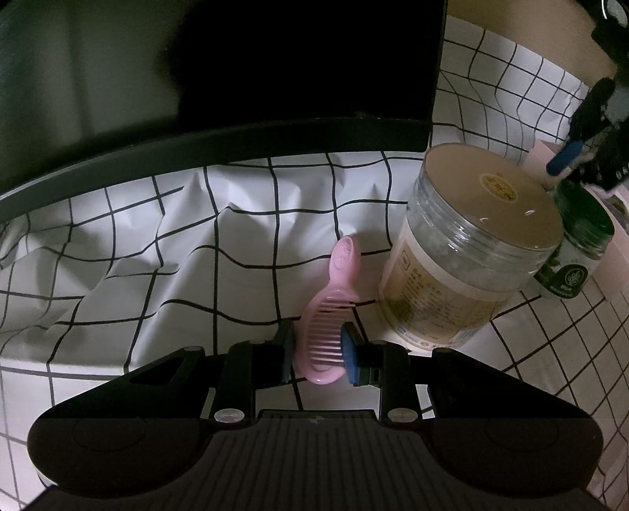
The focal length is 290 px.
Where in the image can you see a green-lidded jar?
(582, 239)

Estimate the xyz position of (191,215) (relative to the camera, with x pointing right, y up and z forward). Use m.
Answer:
(-0.087, 0.031, 0.190)

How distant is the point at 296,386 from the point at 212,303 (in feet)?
0.21

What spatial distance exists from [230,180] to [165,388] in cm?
16.0

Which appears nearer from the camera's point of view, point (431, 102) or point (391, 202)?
point (431, 102)

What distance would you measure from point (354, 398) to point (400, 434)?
0.10m

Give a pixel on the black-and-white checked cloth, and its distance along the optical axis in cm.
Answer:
[196,243], 17.2 cm

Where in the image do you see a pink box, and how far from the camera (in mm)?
[540,157], 268 mm

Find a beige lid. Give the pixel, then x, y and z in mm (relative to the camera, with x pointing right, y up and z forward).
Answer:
(479, 220), at (60, 15, 96)

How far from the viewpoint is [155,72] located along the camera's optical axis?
9.5 cm

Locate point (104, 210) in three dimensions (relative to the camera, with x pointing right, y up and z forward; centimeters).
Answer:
(-17.3, 4.0, 19.2)

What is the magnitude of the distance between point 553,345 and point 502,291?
133mm

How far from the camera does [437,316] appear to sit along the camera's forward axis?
5.18 inches

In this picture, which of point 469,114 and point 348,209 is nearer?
point 348,209

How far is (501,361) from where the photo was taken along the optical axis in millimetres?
164

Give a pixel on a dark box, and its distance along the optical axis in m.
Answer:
[306, 59], 0.107 m

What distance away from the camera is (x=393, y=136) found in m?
0.14

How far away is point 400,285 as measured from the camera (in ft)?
0.47

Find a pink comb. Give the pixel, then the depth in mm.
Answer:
[332, 310], 165 mm

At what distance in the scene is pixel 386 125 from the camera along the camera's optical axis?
0.445 ft

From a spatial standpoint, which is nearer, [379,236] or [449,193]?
[449,193]

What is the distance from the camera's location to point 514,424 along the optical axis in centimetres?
4.8

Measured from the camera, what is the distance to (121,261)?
0.586ft
